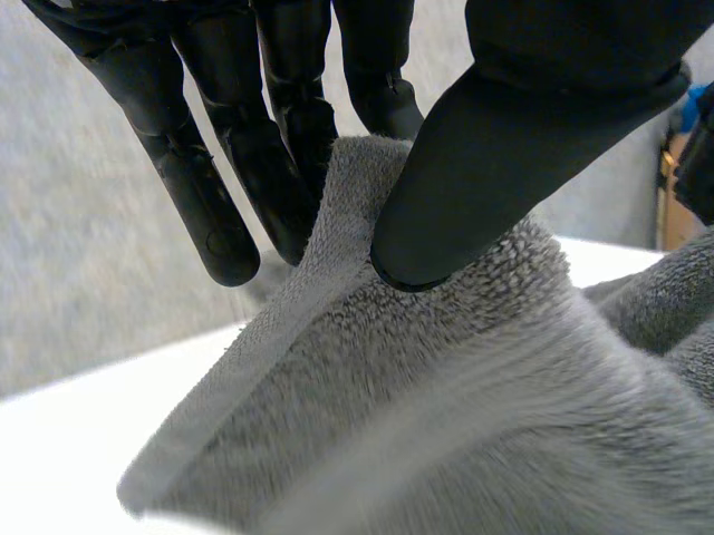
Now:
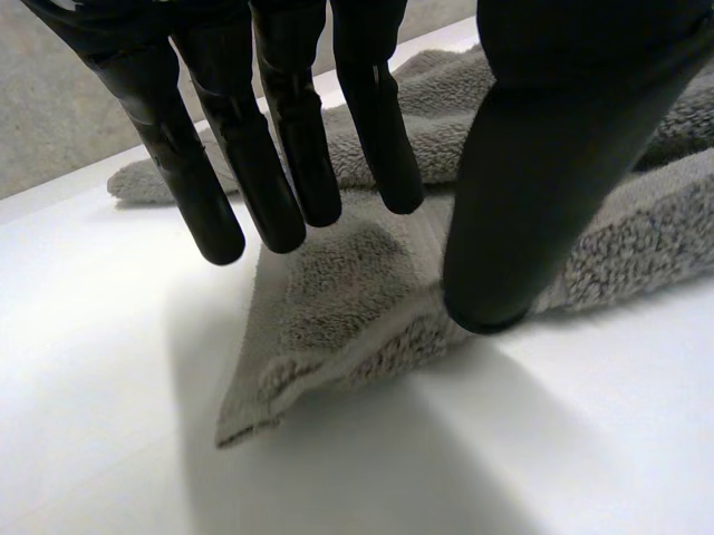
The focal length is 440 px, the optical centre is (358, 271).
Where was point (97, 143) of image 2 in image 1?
[21, 378]
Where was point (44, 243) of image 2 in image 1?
out of view
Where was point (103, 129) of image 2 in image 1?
[30, 366]
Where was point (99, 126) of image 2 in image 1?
[28, 363]
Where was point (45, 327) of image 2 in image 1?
out of view
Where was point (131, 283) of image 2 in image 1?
out of view
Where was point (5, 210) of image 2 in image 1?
out of view
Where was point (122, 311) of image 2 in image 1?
out of view
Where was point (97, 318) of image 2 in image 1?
out of view
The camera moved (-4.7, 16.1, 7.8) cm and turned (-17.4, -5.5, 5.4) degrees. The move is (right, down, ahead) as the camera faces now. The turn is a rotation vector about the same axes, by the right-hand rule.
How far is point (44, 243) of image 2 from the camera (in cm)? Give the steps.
Match in image 1: out of view, so can't triangulate
Depth by eye ≈ 38.9 cm
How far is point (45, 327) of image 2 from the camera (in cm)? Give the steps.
Match in image 1: out of view, so can't triangulate
Depth by eye ≈ 27.9 cm
